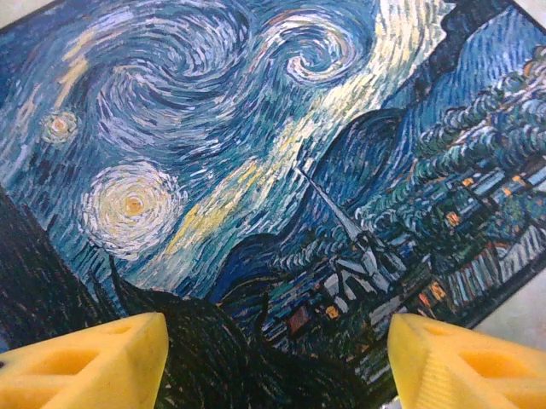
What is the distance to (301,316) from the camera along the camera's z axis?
11.2 cm

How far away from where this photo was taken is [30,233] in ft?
0.408

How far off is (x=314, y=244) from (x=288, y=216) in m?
0.014

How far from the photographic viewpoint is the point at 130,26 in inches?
5.67

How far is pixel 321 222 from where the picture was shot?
0.119 m

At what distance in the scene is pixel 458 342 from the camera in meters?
0.071

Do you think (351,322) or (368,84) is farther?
(368,84)

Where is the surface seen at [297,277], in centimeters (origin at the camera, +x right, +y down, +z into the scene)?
(0.8, 2.5, 11.5)

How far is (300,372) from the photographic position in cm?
10.8

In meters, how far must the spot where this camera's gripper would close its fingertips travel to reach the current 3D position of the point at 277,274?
0.022

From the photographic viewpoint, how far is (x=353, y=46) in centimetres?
13.5

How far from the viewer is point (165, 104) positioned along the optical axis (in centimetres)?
13.5

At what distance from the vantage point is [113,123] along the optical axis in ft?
0.439

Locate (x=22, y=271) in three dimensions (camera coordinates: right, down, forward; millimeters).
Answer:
(-91, 25, 121)

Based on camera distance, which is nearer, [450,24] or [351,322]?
[351,322]

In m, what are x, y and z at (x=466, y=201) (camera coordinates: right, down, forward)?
(0.068, -0.001, 0.117)

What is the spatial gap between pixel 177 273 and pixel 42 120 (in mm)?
86

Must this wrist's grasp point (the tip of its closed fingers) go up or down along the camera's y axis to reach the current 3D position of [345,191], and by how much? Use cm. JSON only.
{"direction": "up", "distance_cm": 3.4}

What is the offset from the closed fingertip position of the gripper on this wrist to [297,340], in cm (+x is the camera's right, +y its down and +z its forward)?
(0.7, 1.5, 1.6)

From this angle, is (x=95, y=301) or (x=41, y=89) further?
(x=41, y=89)

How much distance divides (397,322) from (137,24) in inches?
6.03

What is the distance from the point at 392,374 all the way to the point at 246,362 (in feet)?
0.154

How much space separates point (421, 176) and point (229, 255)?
7.4 centimetres

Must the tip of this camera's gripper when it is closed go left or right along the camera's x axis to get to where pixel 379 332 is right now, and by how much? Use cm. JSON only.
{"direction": "right", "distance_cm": 3.4}

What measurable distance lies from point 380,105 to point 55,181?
0.424 ft
